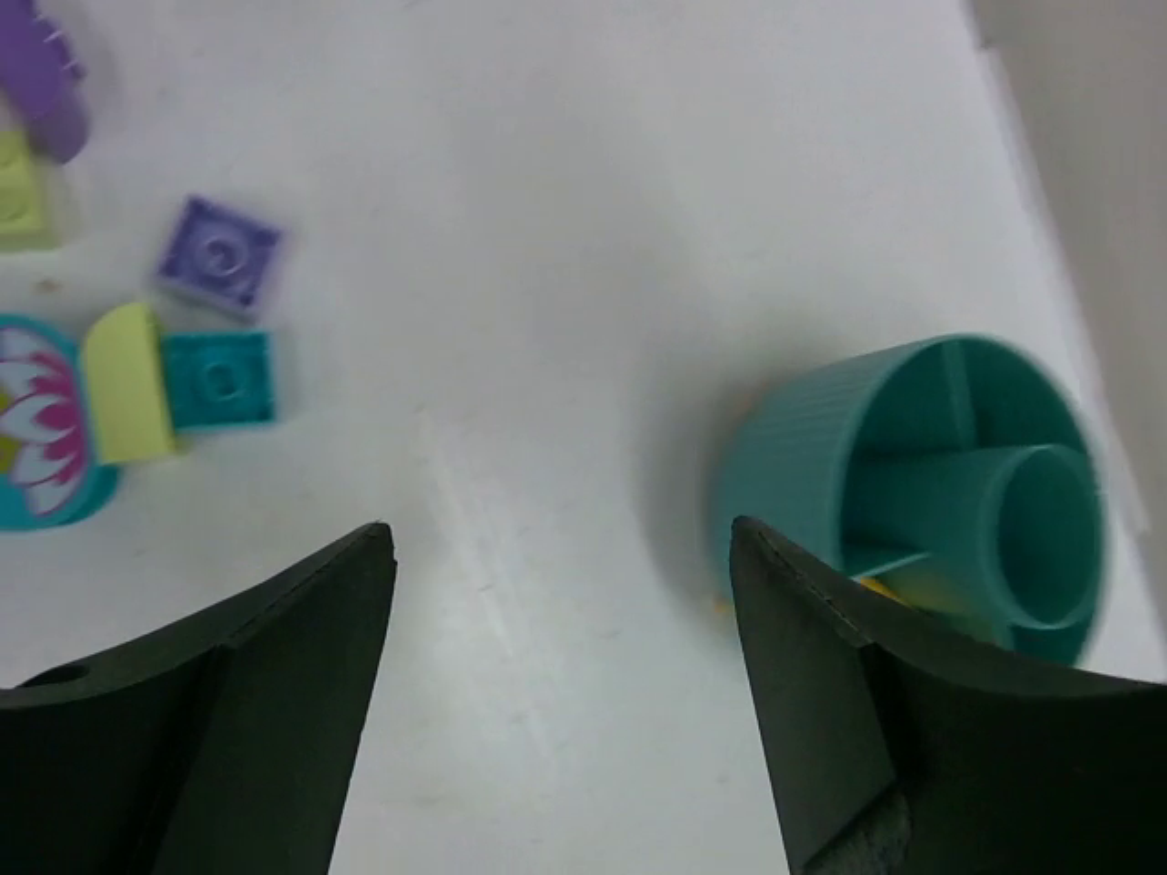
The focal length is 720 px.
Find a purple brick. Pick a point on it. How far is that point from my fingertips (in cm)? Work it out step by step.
Where the fingertips would meet: at (562, 536), depth ≈ 14.9 cm
Purple brick: at (221, 254), depth ≈ 23.9 cm
Forward = object depth − fingertip depth = 23.9 − 14.9 = 9.0 cm
Right of the fingertips ≈ -11.7 cm
Down from the fingertips ≈ -8.2 cm
Total distance = √(forward² + right² + down²) = √(9.0² + (-11.7)² + (-8.2)²) = 16.9 cm
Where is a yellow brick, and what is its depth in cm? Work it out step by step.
Position in the image: (26, 228)
Opposite edges: (28, 146), (28, 248)
Span in pixels = 248 − 146 = 102 px
Actual span ≈ 3.1 cm
Depth = focal length × actual span ÷ span in pixels = 720 × 3.1 ÷ 102 = 21.9 cm
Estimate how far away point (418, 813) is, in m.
0.270
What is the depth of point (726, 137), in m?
0.348
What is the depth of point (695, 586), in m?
0.323
